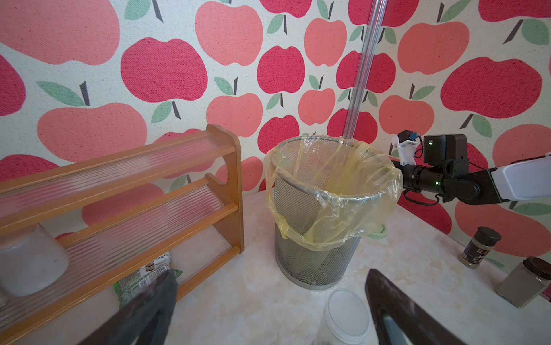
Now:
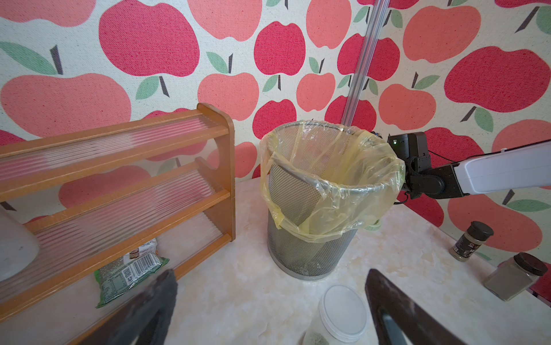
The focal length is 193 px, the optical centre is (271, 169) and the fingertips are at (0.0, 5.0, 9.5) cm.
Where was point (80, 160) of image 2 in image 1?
[103, 182]
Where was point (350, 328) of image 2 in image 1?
[354, 330]
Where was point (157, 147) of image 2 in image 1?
[171, 167]
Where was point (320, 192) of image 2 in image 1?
[321, 202]
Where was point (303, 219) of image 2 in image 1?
[307, 228]
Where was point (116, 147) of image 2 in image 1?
[134, 169]
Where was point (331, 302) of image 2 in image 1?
[335, 306]
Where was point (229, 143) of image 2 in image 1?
[236, 160]
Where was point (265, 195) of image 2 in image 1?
[271, 206]
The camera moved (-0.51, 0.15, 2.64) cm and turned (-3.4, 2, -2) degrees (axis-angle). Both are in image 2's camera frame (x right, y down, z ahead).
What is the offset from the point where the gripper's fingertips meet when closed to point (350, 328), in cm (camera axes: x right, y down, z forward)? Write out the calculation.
In image 1: (354, 330)
Lens distortion: small
With the camera's turn undone = (354, 330) rotated by (3.4, -2, 2) degrees = (337, 312)
Shift in y = 312 − 328 = -16 px
Pixels from centre = 312 − 169 = 143 px
Depth = (focal length × move down − pixels from centre × move ahead) / shift = (193 × 0.15 − 143 × 2.64) / (-16) = (28.95 − 377.52) / (-16) = -348.57 / (-16) = 21.8 cm
Right of the camera ≈ 8.9 cm
Down from the camera ≈ 16.9 cm
Offset = (right, down, depth) − fingertips = (8.9, 16.9, 21.8) − (0.0, 5.0, 9.5) = (8.9, 11.9, 12.3) cm
Is that point where the fingertips would close? no
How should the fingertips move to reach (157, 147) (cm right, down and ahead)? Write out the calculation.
In image 1: (171, 167)
Lens distortion: small
With the camera's turn undone = (171, 167) rotated by (3.4, -2, 2) degrees = (162, 152)
Shift in x = 162 − 157 = 5 px, too small to triangulate
Depth ≈ 26.0 cm
Right of the camera ≈ -15.4 cm
Down from the camera ≈ -2.7 cm
Offset = (right, down, depth) − fingertips = (-15.4, -2.7, 26.0) − (0.0, 5.0, 9.5) = (-15.4, -7.7, 16.5) cm
Is that point where the fingertips would close? no
